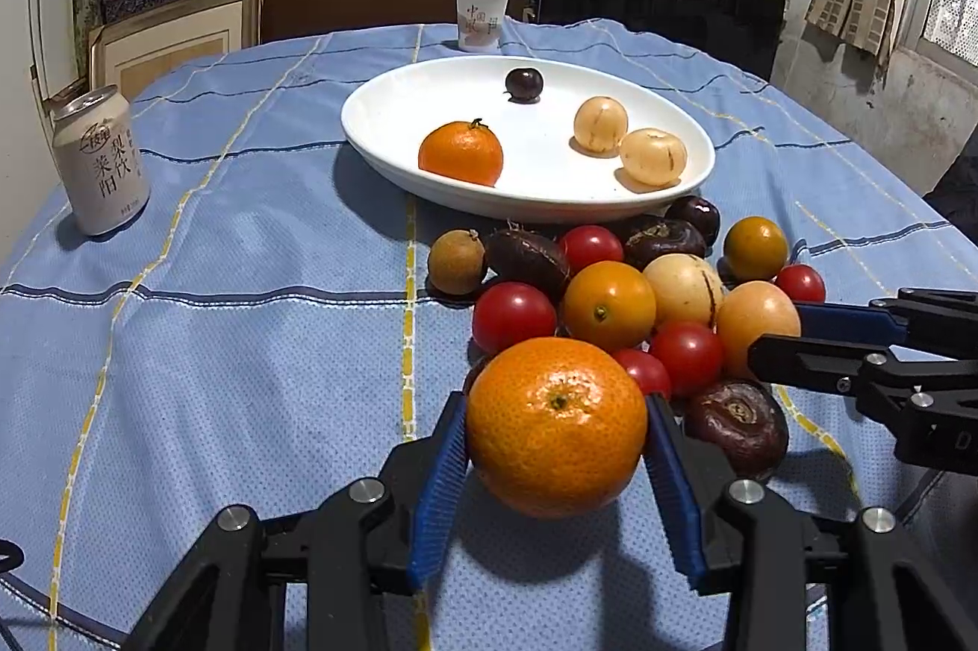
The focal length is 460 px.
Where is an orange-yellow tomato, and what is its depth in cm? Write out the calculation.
Pixel: (608, 306)
Edges: (567, 287), (654, 324)
Span in the image = sqrt((654 - 567)^2 + (324 - 287)^2) = 95 px
True span: about 3.6 cm
Distance from the camera = focal length * true span / span in the image = 460 * 3.6 / 95 = 17.4 cm
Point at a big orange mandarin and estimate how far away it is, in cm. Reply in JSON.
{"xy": [555, 426], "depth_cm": 9.7}
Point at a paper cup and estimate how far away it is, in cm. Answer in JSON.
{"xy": [482, 18], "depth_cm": 50.5}
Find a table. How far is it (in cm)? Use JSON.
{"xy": [210, 367], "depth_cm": 14.8}
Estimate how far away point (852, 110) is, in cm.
133.6
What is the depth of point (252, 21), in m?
0.939
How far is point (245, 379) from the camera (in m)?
0.149
